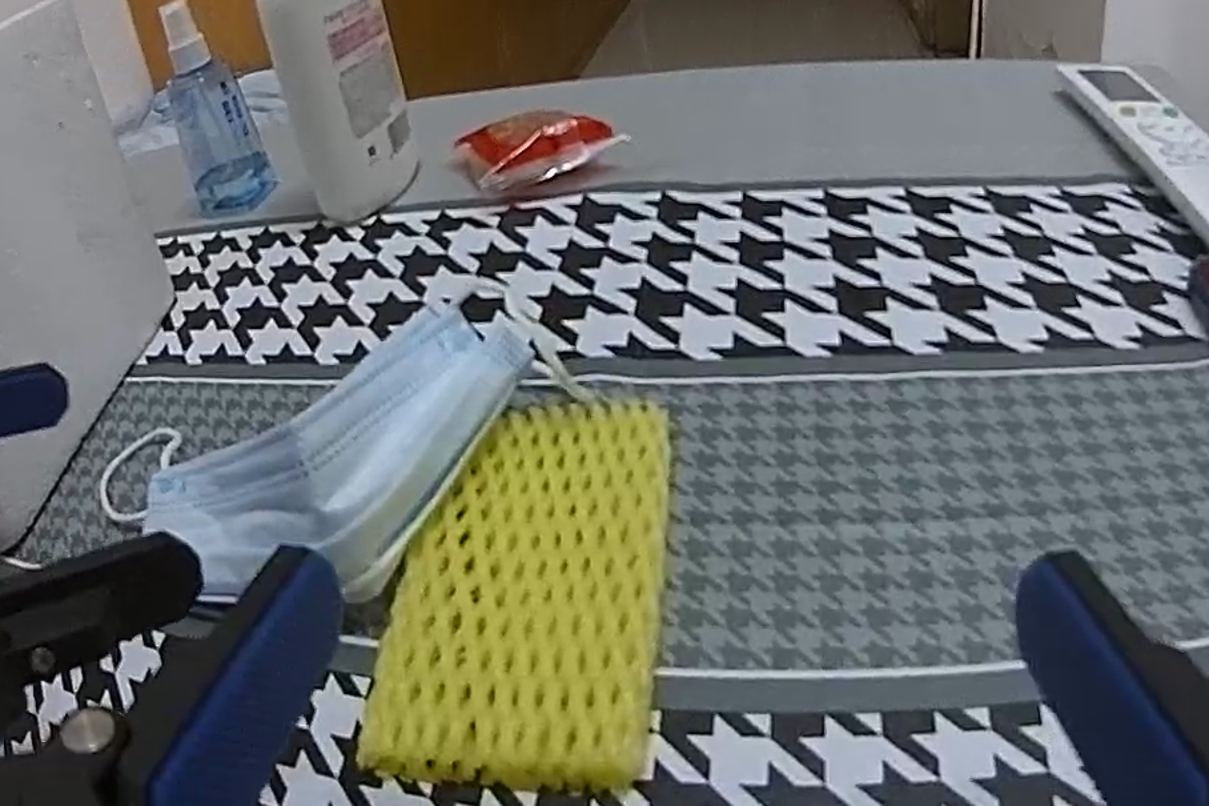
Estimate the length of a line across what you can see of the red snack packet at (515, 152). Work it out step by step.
Physical size ≈ 7.2 cm
Endpoints: (467, 169), (606, 123)
Apparent size = √((606 - 467)² + (169 - 123)²) = 146 px
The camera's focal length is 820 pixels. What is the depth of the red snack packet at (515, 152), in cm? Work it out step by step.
Depth = focal length · physical size / apparent size = 820 · 7.2 / 146 = 40.4 cm
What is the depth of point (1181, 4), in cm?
105.1
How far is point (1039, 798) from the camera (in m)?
0.137
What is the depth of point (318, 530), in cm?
18.0
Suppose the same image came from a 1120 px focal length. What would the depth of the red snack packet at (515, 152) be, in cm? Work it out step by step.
Depth = focal length · physical size / apparent size = 1120 · 7.2 / 146 = 55.2 cm
